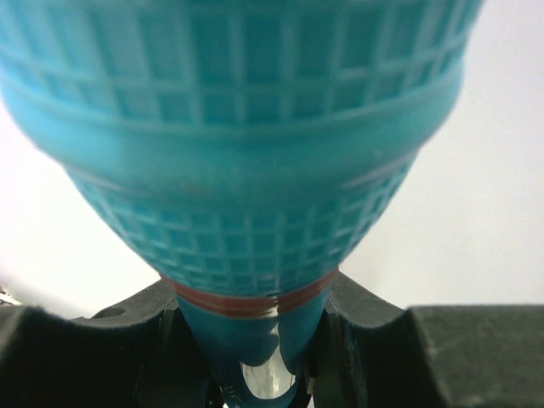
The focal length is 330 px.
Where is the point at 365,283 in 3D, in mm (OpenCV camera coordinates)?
(77, 66, 284)

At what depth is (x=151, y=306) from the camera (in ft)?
0.257

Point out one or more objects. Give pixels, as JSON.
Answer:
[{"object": "red ring", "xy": [246, 304]}]

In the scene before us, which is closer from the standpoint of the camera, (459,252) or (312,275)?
(312,275)

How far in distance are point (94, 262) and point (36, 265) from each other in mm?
126

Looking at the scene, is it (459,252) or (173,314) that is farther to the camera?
(459,252)

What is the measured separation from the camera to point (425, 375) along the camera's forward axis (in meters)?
0.031

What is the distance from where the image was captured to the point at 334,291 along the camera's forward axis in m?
0.088

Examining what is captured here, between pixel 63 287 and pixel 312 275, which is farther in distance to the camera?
pixel 63 287

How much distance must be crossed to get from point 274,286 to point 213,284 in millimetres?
12

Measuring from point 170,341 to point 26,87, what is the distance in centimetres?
5.2

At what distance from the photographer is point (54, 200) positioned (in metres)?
0.356

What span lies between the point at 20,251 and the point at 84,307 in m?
0.116

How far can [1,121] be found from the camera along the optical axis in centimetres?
30.9

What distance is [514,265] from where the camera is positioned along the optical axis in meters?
0.230

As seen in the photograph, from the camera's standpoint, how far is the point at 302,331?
0.264 feet

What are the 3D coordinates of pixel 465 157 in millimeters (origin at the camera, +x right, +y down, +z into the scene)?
(115, -29, 199)

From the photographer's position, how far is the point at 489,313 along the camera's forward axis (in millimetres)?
33
